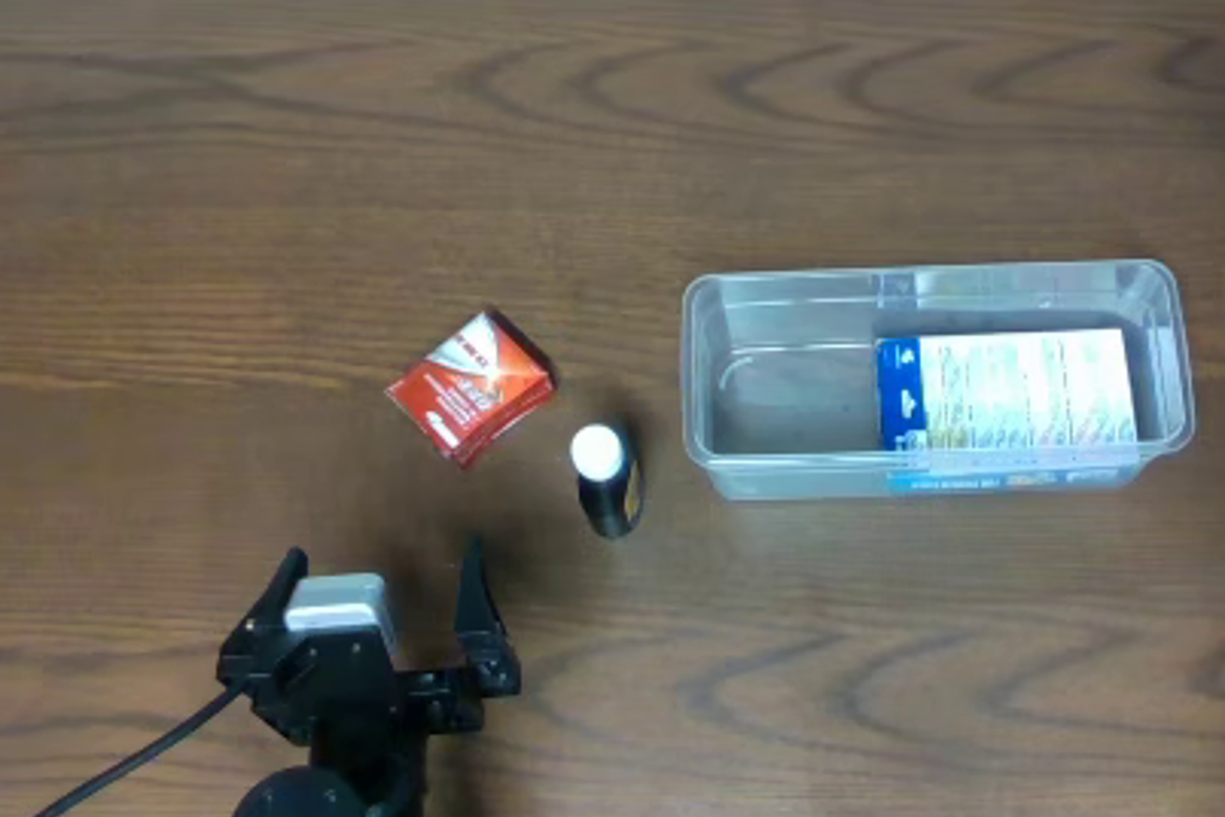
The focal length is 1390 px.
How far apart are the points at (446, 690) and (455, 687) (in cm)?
0.5
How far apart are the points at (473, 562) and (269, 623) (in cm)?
10.6
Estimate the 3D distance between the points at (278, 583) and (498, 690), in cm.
12.7
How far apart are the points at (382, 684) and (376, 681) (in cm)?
0.9
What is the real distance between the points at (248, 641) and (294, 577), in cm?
5.6
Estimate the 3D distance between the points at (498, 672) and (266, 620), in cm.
12.0
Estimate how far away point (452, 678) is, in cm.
69.0
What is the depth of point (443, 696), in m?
0.694
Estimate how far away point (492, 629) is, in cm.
70.0
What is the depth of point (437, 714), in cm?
71.7
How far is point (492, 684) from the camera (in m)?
0.740
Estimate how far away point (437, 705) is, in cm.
70.5
